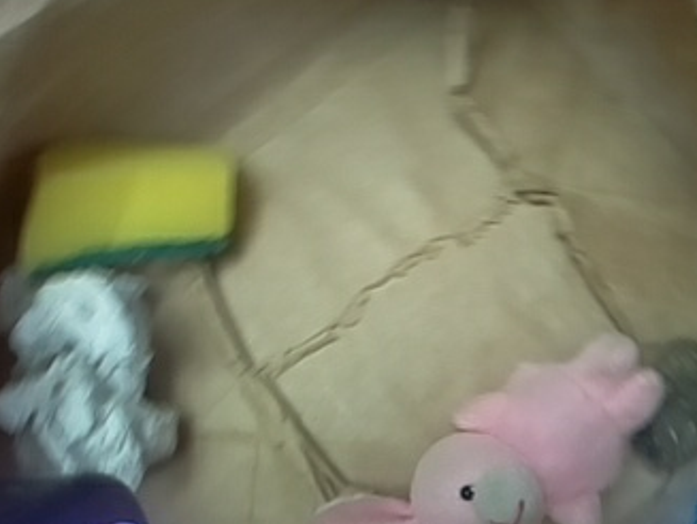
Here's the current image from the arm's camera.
Camera distance of the spot at (668,228)? Answer in cm. No need to be exact. Close to 22 cm.
pink bunny visible? Answer yes or no. Yes.
Give a pixel on the crumpled grey-white paper ball, and its distance along the optical axis in cm. (79,371), 18 cm
Estimate the camera's range to the spot at (197,128). Answer in cm. No need to be exact. The depth is 23 cm.
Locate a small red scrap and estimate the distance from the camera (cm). I don't see any small red scrap in this image.
